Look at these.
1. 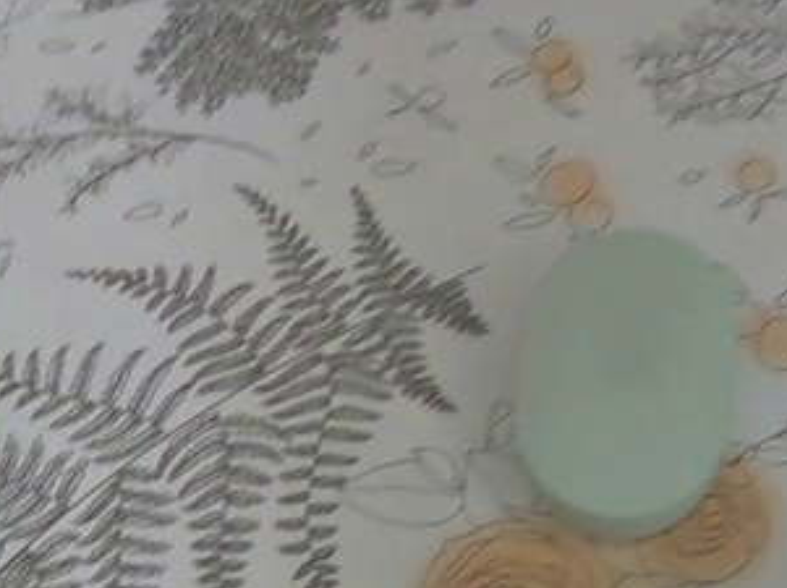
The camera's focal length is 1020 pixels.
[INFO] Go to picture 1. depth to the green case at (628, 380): 189 mm.
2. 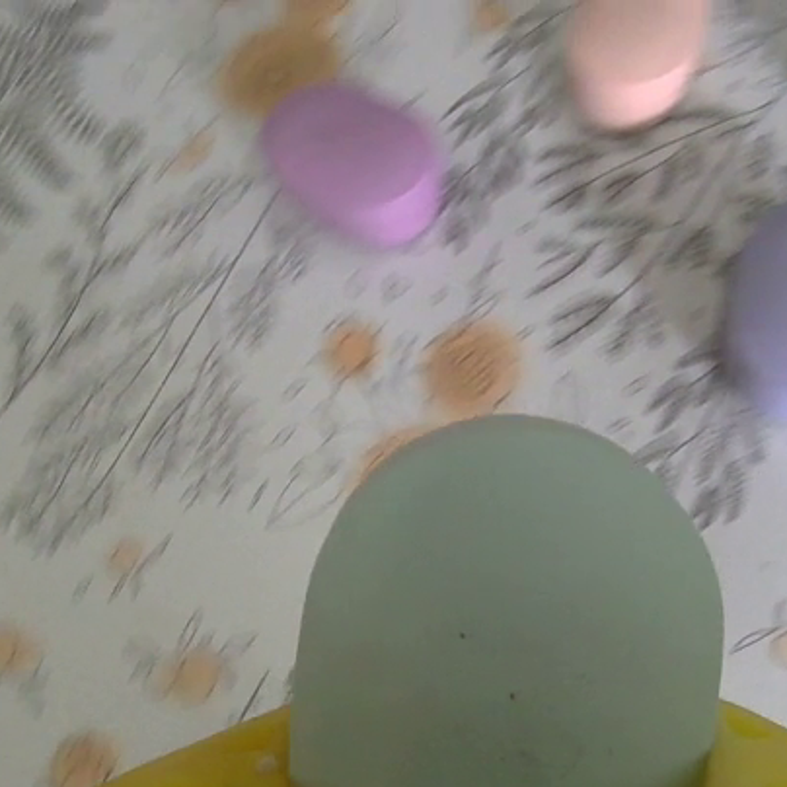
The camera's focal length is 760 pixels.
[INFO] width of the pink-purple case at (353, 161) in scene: 42 mm.
